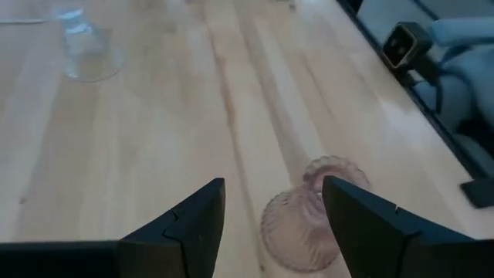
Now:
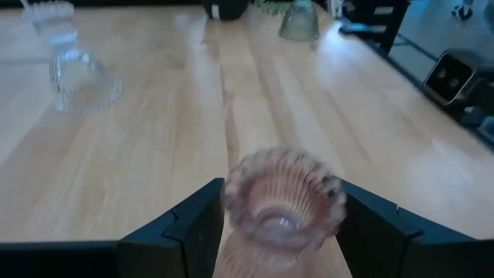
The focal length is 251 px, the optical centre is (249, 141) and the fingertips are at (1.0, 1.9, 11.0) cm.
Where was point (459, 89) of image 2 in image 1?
[404, 55]
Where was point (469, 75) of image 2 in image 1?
[412, 44]
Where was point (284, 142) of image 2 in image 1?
[270, 104]
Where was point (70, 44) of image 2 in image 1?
[77, 19]
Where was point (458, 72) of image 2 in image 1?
[405, 42]
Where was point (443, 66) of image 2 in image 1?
[395, 36]
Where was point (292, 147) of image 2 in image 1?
[276, 109]
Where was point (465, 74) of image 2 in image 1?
[409, 44]
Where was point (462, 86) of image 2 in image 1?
[407, 53]
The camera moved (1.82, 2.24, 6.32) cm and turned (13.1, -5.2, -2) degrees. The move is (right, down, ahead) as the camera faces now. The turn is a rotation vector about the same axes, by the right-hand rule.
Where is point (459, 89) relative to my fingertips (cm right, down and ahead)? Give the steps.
Same point in image 1: (404, 55)
Lens distortion: small
Corrected for the turn = (404, 55) rotated by (-13.1, 5.2, 2) degrees = (431, 118)
Shift in y = 118 − 89 = 29 px
Pixels from centre = 118 − 141 = -23 px
Depth = (focal length × move down − pixels from centre × move ahead) ÷ shift = (251 × 2.24 − (-23) × 6.32) ÷ 29 = (562.24 − (-145.36)) ÷ 29 = 707.6 ÷ 29 = 24.4 cm
Right of the camera ≈ 20.8 cm
Down from the camera ≈ -5.2 cm
From the fingertips = (right, down, depth) − fingertips = (20.8, -5.2, 24.4) − (1.0, 1.9, 11.0) = (19.8, -7.1, 13.4) cm
Between the fingers? no
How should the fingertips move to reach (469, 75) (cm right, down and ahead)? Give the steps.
Same point in image 1: (412, 44)
Lens distortion: small
Corrected for the turn = (412, 44) rotated by (-13.1, 5.2, 2) degrees = (438, 108)
Shift in y = 108 − 75 = 33 px
Pixels from centre = 108 − 141 = -33 px
Depth = (focal length × move down − pixels from centre × move ahead) ÷ shift = (251 × 2.24 − (-33) × 6.32) ÷ 33 = (562.24 − (-208.56)) ÷ 33 = 770.8 ÷ 33 = 23.4 cm
Right of the camera ≈ 20.9 cm
Down from the camera ≈ -6.3 cm
From the fingertips = (right, down, depth) − fingertips = (20.9, -6.3, 23.4) − (1.0, 1.9, 11.0) = (19.9, -8.2, 12.4) cm
Between the fingers? no
